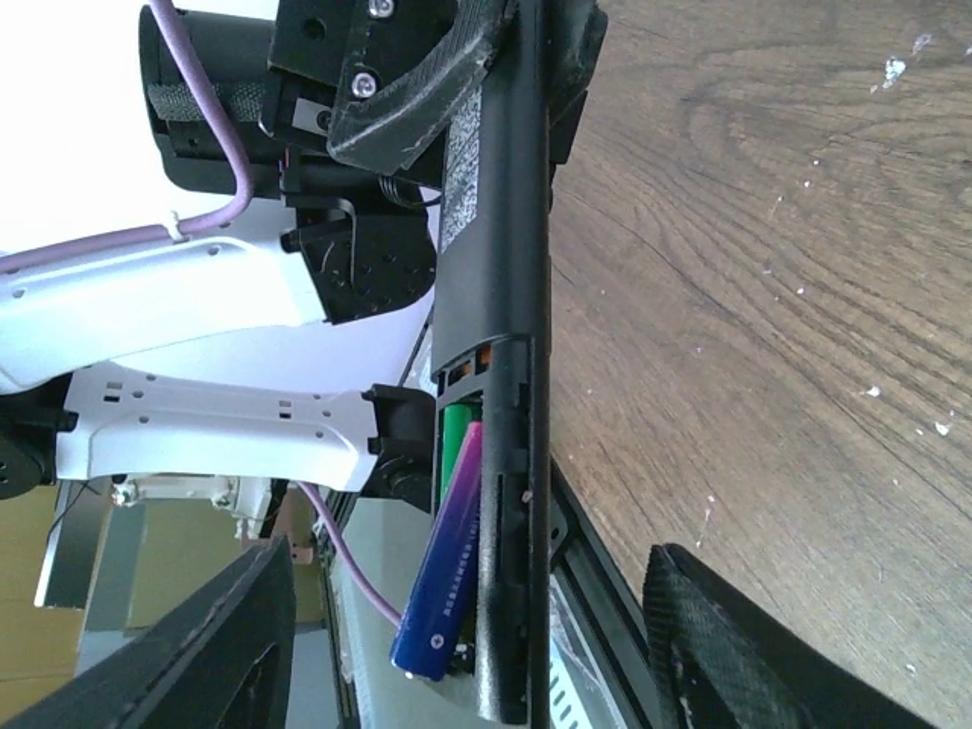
Considering only the image's vertical axis, the way the remote located at (511,228) lies from the blue-purple battery located at (445,585) is up.
The vertical direction in the picture that takes the remote located at (511,228) to the green battery located at (456,441) is down.
